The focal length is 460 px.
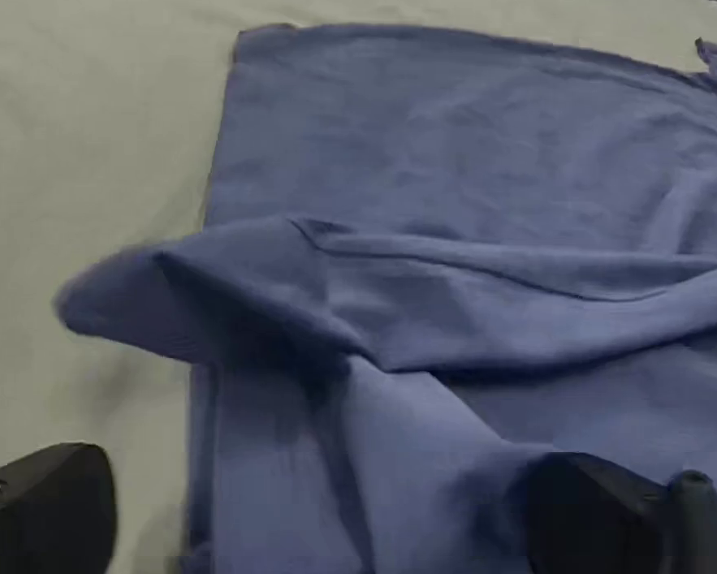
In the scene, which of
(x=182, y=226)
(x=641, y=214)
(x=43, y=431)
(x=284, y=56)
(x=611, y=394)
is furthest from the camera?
(x=284, y=56)

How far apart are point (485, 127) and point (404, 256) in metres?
0.117

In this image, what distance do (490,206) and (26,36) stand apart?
1.309 feet

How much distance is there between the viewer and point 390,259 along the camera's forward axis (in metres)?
0.150

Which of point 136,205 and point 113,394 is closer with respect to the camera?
point 113,394

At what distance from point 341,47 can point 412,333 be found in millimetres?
206

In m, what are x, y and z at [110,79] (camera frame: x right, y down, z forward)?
(-0.153, -0.128, 0.240)

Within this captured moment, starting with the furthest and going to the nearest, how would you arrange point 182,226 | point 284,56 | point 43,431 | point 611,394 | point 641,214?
point 284,56
point 641,214
point 182,226
point 611,394
point 43,431

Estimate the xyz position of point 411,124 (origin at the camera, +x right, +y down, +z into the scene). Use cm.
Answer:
(2.7, -8.1, 22.2)

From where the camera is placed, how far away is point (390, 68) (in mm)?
254

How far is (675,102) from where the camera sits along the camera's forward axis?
0.280 metres

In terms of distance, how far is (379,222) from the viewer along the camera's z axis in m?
0.182

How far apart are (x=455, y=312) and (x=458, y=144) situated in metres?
0.101

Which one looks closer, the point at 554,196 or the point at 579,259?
the point at 579,259

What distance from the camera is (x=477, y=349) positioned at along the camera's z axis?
143 millimetres

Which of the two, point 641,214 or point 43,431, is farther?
point 641,214

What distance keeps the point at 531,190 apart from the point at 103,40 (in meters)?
0.314

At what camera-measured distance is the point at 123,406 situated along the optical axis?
0.128 metres

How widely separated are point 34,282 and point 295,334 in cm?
10.9

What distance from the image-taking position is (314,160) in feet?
0.660

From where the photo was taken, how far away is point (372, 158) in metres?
0.204

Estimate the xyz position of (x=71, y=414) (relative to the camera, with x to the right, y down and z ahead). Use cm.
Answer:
(-8.8, 4.2, 12.3)

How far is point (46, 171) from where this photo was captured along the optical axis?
0.186 meters
